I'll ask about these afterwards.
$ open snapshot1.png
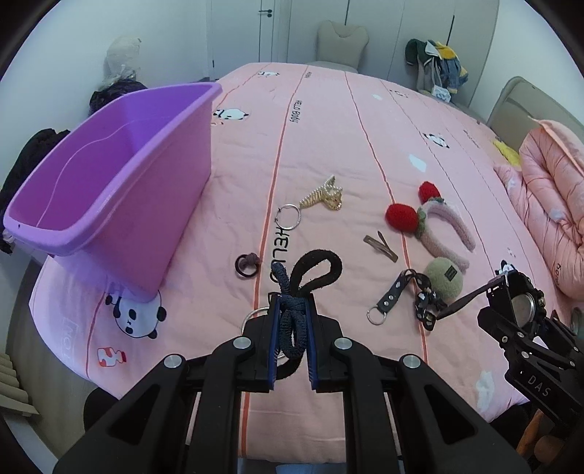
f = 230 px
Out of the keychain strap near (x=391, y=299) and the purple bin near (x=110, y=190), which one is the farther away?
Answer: keychain strap
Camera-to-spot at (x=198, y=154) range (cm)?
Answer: 31.5
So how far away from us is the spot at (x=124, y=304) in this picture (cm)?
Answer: 25.0
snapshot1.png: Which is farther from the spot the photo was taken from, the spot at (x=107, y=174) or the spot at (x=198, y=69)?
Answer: spot at (x=198, y=69)
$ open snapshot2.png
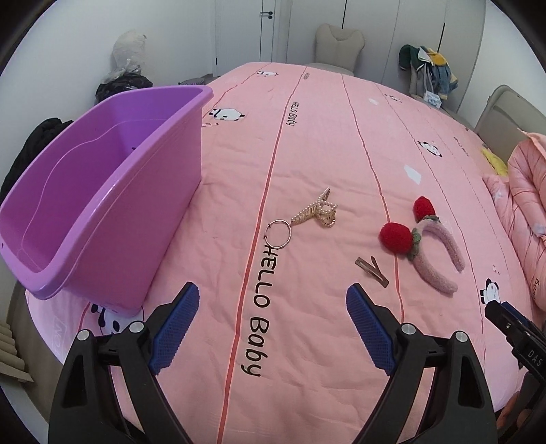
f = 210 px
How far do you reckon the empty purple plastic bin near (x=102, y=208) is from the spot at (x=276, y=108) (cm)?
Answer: 64.8
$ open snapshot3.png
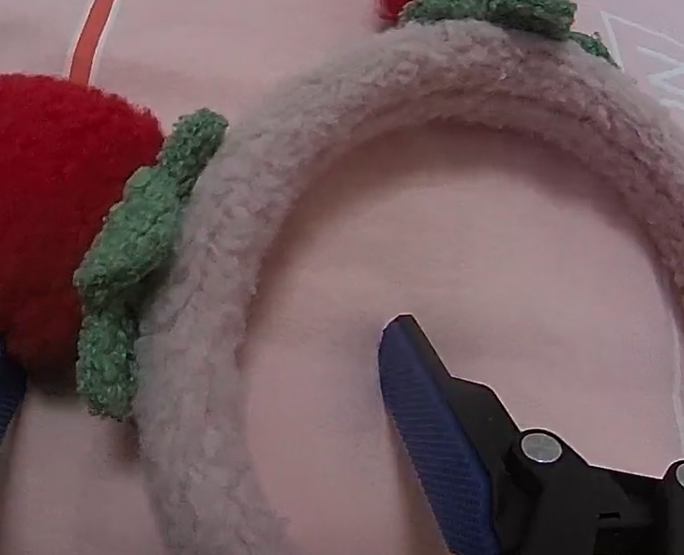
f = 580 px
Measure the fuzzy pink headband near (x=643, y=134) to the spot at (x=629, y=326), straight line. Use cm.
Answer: 4.6
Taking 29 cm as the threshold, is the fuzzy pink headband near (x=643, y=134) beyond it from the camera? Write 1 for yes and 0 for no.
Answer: 0
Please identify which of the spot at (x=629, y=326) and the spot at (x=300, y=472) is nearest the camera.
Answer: spot at (x=300, y=472)
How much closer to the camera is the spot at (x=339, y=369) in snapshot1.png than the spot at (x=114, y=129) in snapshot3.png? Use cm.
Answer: 2.6
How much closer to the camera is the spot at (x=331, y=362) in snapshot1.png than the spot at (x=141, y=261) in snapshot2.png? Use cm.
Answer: 15.2
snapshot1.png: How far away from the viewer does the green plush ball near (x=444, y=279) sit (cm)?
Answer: 29.3
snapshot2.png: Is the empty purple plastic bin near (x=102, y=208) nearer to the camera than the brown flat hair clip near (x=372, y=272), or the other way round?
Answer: empty purple plastic bin
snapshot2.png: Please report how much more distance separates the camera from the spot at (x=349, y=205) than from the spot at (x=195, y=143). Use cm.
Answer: 9.0
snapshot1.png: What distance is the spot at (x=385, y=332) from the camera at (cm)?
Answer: 27.9
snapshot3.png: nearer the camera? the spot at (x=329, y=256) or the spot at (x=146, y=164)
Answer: spot at (x=146, y=164)
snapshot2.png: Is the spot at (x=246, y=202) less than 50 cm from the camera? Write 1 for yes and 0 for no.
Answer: 1
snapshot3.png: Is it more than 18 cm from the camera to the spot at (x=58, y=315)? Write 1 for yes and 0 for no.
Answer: 0
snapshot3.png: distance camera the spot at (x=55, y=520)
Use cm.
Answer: 9.5
